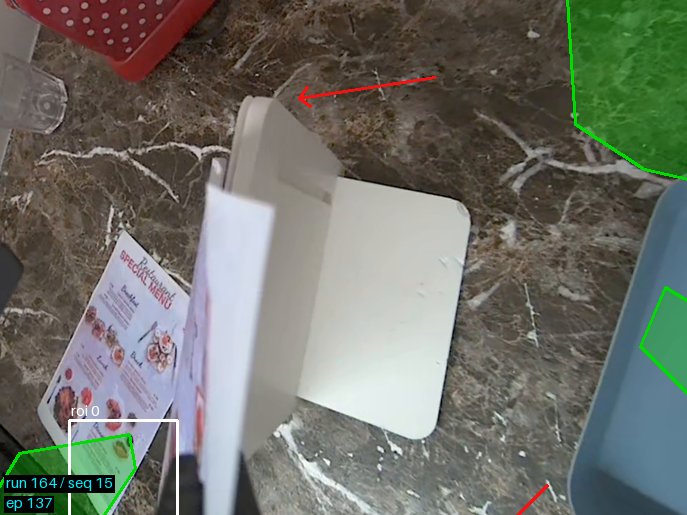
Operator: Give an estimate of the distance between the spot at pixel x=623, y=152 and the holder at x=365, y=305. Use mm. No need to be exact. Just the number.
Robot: 175
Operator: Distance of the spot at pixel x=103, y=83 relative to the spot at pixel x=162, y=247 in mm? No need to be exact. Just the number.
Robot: 198
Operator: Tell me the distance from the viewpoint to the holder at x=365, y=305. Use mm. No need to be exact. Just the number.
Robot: 414
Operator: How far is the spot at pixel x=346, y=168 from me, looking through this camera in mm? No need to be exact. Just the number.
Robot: 443
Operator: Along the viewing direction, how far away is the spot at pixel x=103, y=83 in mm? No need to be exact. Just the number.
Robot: 566
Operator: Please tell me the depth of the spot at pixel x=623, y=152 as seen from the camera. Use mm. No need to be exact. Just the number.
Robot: 374
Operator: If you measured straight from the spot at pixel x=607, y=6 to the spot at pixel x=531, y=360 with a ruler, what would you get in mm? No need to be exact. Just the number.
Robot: 206
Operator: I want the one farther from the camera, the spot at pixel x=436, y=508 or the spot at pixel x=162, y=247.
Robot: spot at pixel x=162, y=247
